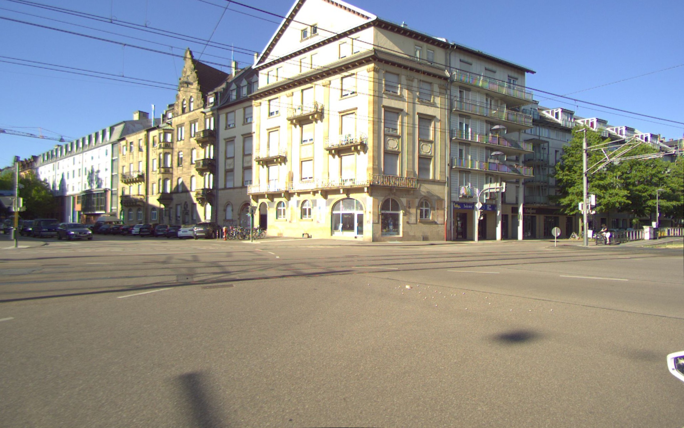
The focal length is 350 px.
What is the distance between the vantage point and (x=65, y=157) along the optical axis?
259 ft

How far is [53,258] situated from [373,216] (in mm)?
22285

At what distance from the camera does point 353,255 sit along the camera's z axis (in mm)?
13681

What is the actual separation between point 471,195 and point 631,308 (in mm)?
32236

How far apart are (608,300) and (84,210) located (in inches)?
3433

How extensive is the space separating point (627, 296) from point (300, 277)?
21.7ft

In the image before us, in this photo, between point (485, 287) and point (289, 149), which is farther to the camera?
point (289, 149)

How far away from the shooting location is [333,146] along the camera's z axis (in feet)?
106

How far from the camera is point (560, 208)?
4574cm

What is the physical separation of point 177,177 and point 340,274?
157ft

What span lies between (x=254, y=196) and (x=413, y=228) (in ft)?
59.3

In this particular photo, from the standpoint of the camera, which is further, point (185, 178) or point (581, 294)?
point (185, 178)

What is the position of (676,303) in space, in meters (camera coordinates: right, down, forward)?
(5.81, 1.46, 6.14)

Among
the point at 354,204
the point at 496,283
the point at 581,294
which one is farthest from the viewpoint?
the point at 354,204

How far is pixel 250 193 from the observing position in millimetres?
38864

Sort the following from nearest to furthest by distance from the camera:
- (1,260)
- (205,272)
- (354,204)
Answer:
(205,272) < (1,260) < (354,204)

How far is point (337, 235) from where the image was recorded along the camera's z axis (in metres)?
32.3

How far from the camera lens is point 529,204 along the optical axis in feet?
156

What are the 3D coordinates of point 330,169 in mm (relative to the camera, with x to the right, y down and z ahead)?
(-1298, -4249, 33035)

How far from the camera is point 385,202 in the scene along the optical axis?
123 ft

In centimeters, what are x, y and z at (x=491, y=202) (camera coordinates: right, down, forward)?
(1656, -148, 3950)

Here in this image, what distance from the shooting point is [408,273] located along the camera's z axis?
9042 mm

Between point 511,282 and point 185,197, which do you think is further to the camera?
point 185,197
